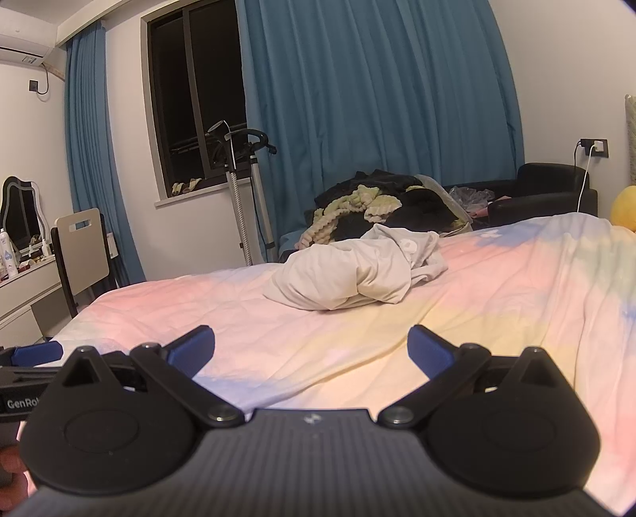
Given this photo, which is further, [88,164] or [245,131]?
[88,164]

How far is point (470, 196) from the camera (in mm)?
1408

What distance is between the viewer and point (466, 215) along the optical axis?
124.1 centimetres

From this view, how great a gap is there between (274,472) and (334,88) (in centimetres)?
171.0

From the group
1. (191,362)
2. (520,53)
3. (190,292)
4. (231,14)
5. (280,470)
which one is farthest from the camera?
(231,14)

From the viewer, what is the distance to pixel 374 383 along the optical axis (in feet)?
0.954

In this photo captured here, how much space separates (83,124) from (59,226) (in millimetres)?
1094

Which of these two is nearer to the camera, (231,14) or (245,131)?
(245,131)

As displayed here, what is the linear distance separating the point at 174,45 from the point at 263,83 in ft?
2.751

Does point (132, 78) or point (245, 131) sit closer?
point (245, 131)

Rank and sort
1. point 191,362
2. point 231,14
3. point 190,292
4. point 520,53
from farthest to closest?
point 231,14 → point 520,53 → point 190,292 → point 191,362

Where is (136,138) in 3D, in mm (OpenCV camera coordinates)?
(-1139, -772, 1597)

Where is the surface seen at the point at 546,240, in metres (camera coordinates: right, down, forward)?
(0.528, -0.034, 0.505)

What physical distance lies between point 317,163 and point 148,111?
119.4 cm

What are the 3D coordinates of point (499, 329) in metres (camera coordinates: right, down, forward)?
(0.247, 0.096, 0.321)

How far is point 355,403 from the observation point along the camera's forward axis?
0.869 ft

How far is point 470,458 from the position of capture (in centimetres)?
3.9

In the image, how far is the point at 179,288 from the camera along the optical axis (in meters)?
0.637

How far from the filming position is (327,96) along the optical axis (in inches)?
58.21

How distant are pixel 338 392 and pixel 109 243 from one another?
1.870 meters

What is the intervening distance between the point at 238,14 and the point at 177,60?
0.561 m

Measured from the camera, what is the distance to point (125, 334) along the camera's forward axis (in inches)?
18.75

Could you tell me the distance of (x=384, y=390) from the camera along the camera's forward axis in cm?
27.5
